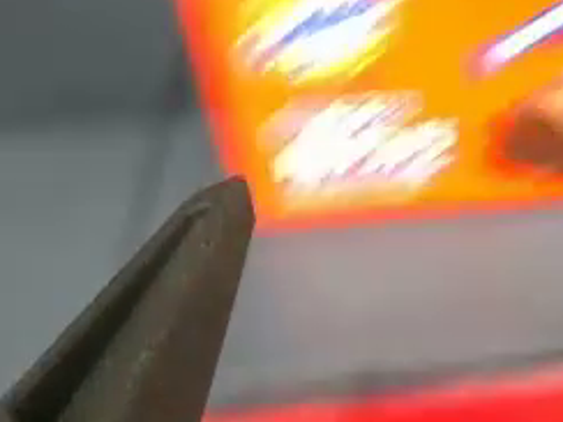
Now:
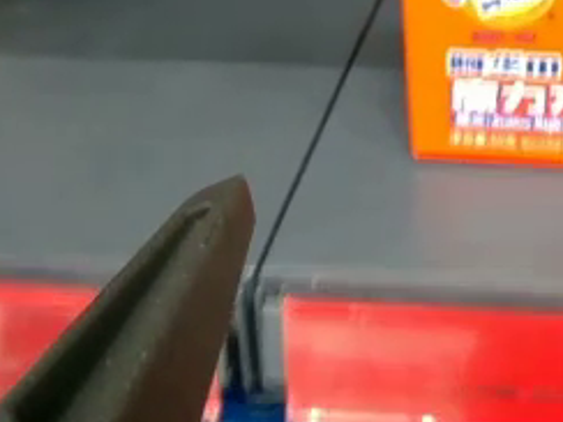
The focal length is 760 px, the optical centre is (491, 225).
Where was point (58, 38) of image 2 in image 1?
out of view
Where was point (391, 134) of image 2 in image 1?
hidden
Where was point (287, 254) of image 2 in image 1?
hidden
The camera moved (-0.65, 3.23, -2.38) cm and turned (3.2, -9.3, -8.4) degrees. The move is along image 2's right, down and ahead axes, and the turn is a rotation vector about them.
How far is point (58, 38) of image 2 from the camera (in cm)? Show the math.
Same point in image 1: out of view, so can't triangulate
Estimated depth ≈ 36.6 cm
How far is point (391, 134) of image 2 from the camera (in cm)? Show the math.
Same point in image 1: hidden, so can't triangulate
Estimated depth ≈ 30.8 cm
